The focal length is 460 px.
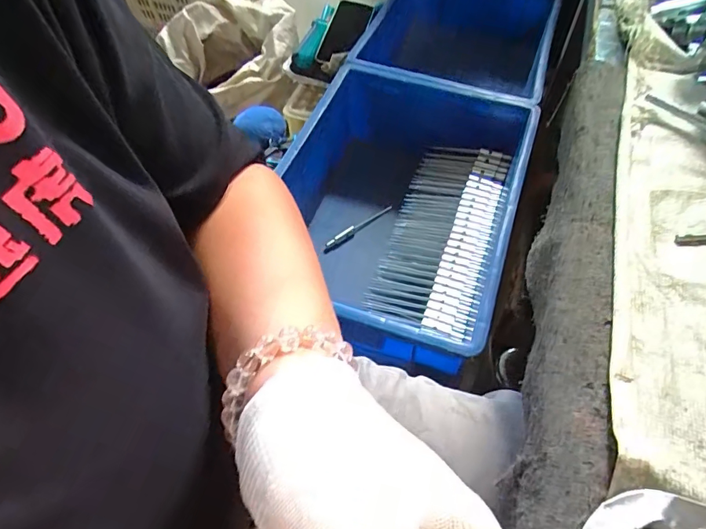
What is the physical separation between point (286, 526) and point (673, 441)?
7.70 inches

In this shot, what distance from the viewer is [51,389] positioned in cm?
15.8

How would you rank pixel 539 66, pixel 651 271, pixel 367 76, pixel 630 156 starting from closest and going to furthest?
pixel 651 271 → pixel 630 156 → pixel 367 76 → pixel 539 66

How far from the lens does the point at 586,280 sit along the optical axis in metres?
0.271

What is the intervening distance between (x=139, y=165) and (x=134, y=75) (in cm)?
4.1

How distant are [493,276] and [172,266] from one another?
0.341 metres

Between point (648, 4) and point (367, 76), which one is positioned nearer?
point (648, 4)

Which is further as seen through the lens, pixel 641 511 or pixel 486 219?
pixel 486 219

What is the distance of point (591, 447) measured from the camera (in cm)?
21.4

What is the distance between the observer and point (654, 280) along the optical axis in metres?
0.269

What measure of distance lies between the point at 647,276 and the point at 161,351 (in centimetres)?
27.4

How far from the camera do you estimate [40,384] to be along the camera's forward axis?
6.13 inches

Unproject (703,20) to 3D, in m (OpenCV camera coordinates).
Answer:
(0.301, -0.209, 0.372)

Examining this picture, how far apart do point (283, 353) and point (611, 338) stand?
7.23 inches

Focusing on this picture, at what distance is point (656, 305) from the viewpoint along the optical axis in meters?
0.258

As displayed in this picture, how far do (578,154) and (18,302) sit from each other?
1.142 ft

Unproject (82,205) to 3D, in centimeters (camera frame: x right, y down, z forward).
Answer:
(-9.6, -2.1, 16.9)

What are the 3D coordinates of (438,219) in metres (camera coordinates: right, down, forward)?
(0.122, -0.063, 0.634)

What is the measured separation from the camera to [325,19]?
2.744ft

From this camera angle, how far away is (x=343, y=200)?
0.700m

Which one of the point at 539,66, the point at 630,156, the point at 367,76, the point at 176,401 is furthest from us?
the point at 539,66

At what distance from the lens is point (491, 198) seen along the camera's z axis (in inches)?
24.94

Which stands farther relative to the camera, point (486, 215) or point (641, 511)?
point (486, 215)
